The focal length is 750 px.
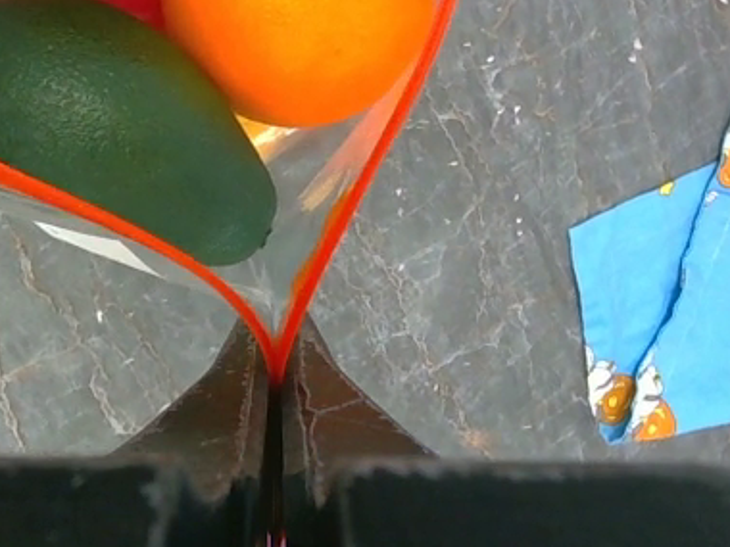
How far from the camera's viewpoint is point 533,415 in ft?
1.54

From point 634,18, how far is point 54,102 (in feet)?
1.08

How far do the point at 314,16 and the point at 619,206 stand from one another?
301mm

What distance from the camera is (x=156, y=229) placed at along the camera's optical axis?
0.18 meters

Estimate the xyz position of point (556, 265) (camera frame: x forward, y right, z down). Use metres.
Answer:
(0.434, 0.106, -0.005)

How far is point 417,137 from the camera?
364mm

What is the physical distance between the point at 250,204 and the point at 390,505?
161mm

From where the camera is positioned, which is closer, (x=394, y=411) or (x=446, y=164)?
(x=446, y=164)

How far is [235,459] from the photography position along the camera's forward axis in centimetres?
7.7

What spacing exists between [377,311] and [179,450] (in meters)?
0.31

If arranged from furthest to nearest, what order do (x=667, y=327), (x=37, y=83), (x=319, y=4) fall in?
(x=667, y=327), (x=319, y=4), (x=37, y=83)

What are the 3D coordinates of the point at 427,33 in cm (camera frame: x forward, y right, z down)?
(20.3, 1.7, -6.5)

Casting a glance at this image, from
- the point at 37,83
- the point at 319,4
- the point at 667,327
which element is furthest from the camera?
the point at 667,327

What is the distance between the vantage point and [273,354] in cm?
11.7

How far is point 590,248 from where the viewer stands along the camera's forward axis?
43.8 cm

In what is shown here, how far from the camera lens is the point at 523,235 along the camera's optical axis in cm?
41.6

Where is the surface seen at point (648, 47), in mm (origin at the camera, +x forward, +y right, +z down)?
(407, 149, -120)

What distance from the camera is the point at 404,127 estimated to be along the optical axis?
1.176 feet

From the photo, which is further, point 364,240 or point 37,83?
point 364,240

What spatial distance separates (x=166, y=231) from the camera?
0.18 m

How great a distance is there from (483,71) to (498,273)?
111 mm

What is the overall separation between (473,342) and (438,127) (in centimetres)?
12.6

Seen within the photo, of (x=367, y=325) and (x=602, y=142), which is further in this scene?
(x=602, y=142)
